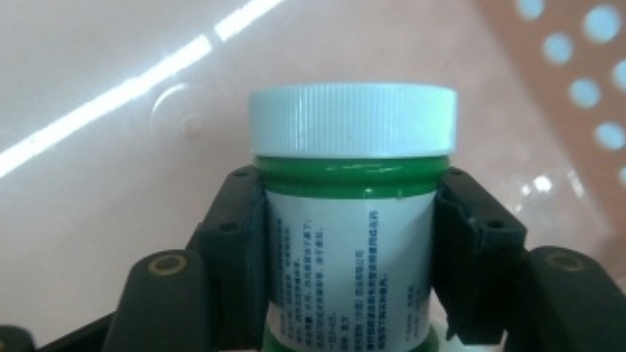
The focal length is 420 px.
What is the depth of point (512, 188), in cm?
14.1
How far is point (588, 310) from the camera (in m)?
0.063
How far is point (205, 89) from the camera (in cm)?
12.8
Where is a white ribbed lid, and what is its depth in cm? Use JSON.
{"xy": [358, 120], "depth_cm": 8.0}
